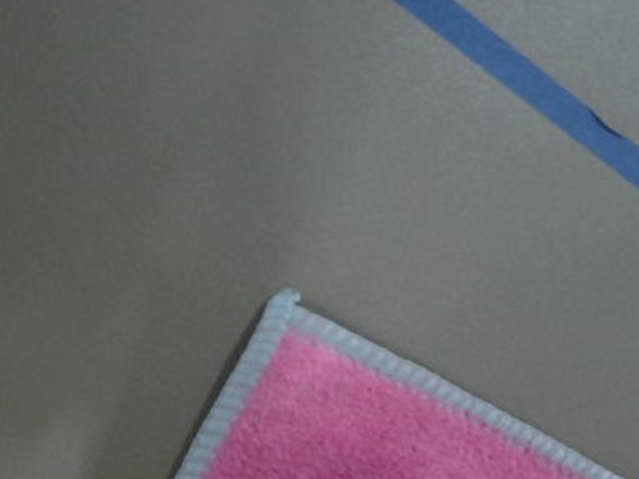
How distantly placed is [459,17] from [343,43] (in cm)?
3.5

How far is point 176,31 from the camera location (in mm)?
183

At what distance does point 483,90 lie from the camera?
213 millimetres

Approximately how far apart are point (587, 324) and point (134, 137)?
138 mm

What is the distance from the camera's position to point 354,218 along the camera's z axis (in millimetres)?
201

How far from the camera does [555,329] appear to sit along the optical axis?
22.5 cm

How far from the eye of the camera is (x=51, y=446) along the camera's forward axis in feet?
0.581

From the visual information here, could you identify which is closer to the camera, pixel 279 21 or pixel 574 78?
pixel 279 21

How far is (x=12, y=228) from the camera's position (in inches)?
6.77

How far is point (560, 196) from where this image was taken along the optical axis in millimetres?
223

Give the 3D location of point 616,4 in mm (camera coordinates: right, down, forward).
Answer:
(85, -68, 227)

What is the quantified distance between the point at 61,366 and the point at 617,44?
17.6 cm

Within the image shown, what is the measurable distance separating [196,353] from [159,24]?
0.079m

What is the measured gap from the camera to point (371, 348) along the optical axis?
20.3cm

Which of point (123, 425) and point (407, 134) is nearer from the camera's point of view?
point (123, 425)

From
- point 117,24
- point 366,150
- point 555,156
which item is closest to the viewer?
point 117,24

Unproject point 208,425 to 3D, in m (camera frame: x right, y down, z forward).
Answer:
(-0.027, 0.045, 0.188)

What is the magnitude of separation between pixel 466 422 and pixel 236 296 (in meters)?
0.073

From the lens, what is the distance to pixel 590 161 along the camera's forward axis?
0.226 m

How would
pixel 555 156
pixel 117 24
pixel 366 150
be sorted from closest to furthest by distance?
pixel 117 24 < pixel 366 150 < pixel 555 156

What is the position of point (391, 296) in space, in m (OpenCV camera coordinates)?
(0.019, 0.015, 0.206)

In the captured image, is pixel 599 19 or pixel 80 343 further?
pixel 599 19

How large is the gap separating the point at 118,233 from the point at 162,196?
0.044 feet
